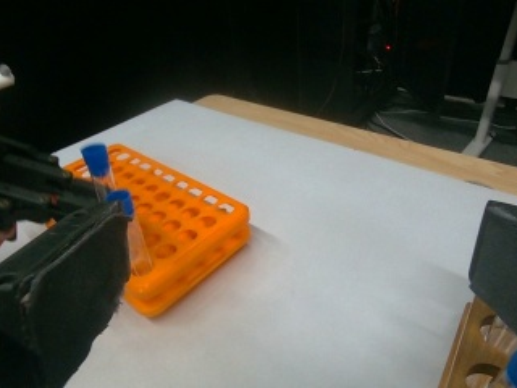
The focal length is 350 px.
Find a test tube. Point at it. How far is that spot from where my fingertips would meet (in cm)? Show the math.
Where the fingertips would meet: at (290, 214), depth ≈ 11.2 cm
Test tube: at (96, 154), depth ≈ 20.8 cm
Forward = object depth − fingertip depth = 20.8 − 11.2 = 9.6 cm
Right of the fingertips ≈ -10.8 cm
Down from the fingertips ≈ -3.0 cm
Total distance = √(forward² + right² + down²) = √(9.6² + (-10.8)² + (-3.0)²) = 14.8 cm
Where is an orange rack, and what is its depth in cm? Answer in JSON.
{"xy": [193, 220], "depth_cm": 31.4}
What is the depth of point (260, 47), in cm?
160.6
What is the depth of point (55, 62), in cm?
101.7
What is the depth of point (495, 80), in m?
1.429
